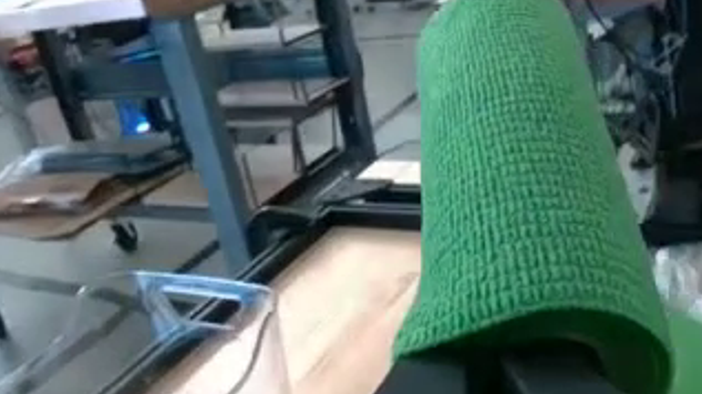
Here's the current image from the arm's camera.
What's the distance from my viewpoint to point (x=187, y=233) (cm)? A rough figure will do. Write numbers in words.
Two hundred ninety-eight centimetres.
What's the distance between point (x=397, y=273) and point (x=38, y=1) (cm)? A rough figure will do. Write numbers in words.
One hundred twenty-one centimetres.
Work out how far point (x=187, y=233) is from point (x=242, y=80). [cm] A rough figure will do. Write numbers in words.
One hundred six centimetres.
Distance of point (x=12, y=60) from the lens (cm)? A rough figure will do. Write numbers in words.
Three hundred thirty centimetres.
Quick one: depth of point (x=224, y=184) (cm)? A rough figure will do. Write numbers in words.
One hundred fifty-five centimetres.
